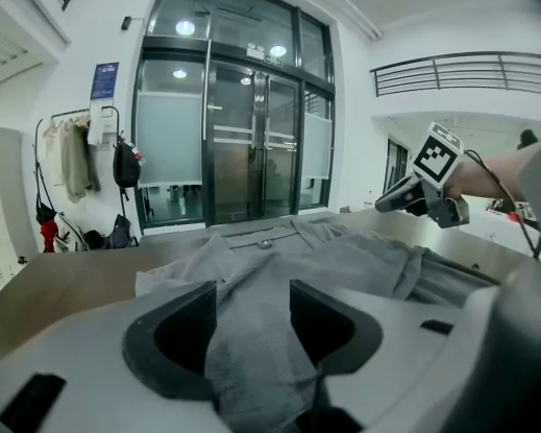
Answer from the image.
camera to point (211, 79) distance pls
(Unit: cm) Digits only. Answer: 158.7
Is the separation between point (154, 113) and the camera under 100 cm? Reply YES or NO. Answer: NO.
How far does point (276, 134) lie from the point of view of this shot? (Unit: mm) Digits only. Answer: 2363
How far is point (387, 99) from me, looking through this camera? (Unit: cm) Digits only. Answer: 266.0
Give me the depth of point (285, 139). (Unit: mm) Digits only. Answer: 2474
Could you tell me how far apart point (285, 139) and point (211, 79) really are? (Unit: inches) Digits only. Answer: 57.7
